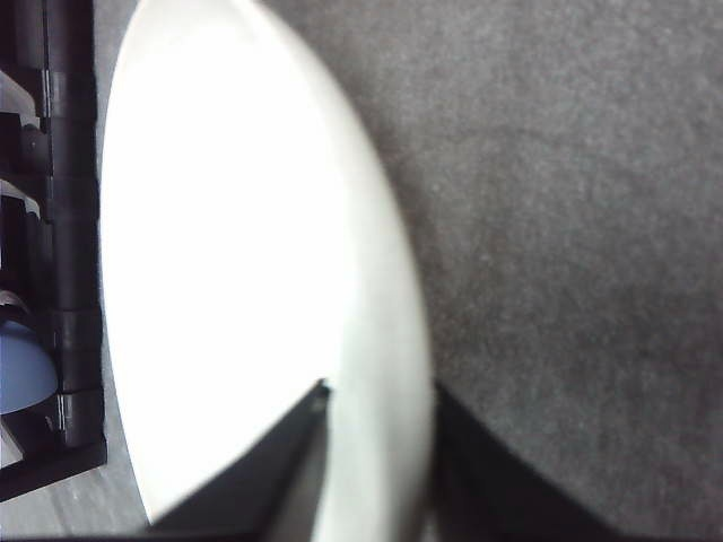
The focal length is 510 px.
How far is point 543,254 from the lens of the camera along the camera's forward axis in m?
0.115

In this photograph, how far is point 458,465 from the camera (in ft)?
0.289

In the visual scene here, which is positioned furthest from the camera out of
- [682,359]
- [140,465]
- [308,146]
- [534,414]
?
[140,465]

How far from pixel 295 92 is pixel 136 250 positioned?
12.3 centimetres

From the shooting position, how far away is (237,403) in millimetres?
204

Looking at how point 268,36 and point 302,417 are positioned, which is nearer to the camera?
point 302,417

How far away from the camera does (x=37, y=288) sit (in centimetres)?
28.2

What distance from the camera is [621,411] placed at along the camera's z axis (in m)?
0.108

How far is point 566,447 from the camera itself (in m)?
0.117

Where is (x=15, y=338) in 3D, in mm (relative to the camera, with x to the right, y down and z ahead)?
(-185, 35, 265)

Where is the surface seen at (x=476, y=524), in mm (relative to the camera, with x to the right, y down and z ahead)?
(15, 39, 79)

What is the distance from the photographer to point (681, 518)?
0.102 metres

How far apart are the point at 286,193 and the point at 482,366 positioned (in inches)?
3.14

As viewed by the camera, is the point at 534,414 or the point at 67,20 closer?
the point at 534,414

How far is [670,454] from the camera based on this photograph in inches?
4.03

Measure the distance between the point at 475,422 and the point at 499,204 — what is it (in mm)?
50

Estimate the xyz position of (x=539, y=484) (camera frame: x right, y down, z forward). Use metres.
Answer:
(0.026, 0.034, 0.081)

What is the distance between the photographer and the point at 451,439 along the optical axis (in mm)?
95

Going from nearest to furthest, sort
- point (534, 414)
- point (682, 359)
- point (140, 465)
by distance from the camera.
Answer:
1. point (682, 359)
2. point (534, 414)
3. point (140, 465)

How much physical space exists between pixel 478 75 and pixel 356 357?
7.4cm

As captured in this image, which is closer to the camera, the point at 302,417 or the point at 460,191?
the point at 302,417

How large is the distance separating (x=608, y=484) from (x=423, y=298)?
6.0 cm

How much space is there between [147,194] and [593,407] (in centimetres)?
19.4
